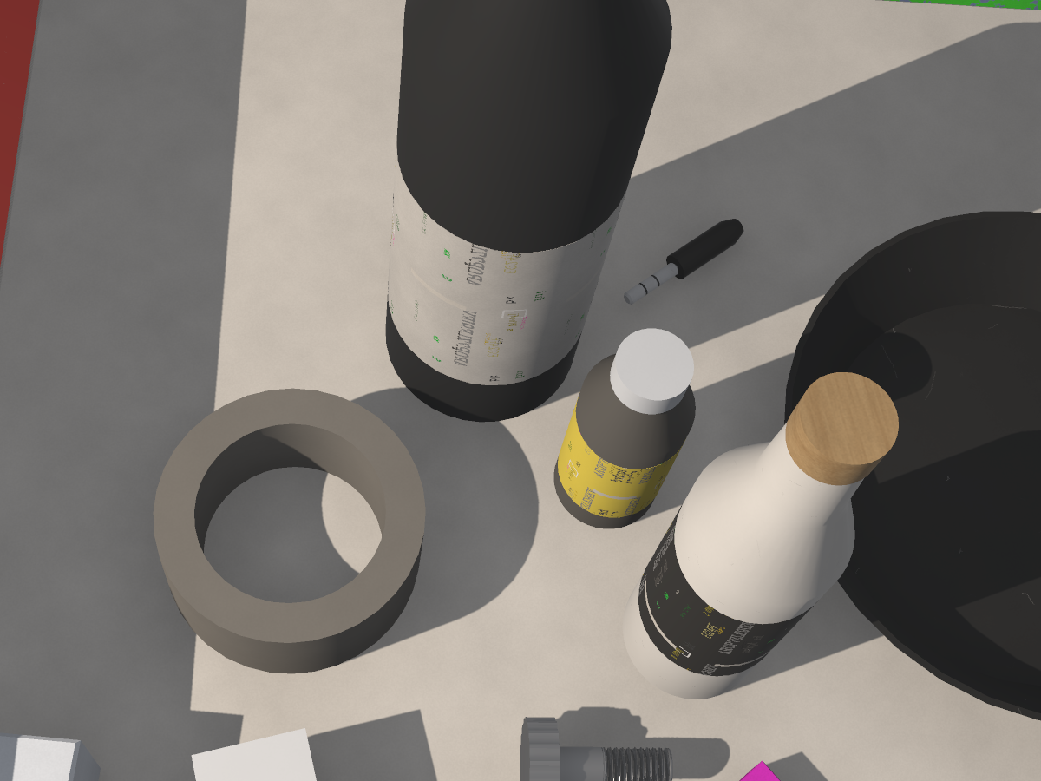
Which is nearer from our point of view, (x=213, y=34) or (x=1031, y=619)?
(x=1031, y=619)

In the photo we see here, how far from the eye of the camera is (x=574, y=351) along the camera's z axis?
0.70 metres

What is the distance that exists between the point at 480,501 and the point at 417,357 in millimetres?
70

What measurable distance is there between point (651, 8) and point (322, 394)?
0.762ft

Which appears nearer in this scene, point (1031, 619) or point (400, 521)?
point (400, 521)

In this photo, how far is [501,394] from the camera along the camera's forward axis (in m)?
0.68

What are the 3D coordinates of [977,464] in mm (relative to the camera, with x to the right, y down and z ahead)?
(209, 34, 718)

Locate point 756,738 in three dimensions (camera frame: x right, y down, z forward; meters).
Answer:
(0.099, 0.146, 0.659)

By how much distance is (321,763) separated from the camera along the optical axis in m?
0.64

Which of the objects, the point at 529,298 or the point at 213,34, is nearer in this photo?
the point at 529,298

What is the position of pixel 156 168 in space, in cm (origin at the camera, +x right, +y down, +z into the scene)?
(-17.2, -10.5, 74.1)

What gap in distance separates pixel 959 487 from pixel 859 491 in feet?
0.16

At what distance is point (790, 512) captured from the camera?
500 mm

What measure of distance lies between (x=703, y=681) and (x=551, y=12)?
29.2cm

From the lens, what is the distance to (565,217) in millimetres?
547

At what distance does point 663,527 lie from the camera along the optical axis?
694mm

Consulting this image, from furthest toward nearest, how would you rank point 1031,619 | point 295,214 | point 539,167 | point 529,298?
point 295,214 → point 1031,619 → point 529,298 → point 539,167

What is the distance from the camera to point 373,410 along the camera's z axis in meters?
0.70

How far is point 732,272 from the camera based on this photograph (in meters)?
0.75

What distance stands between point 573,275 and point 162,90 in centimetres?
27.2

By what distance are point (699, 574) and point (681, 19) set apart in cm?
36.6

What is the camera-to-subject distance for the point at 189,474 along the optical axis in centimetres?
63.0

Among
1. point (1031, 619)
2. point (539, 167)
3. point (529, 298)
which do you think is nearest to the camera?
point (539, 167)
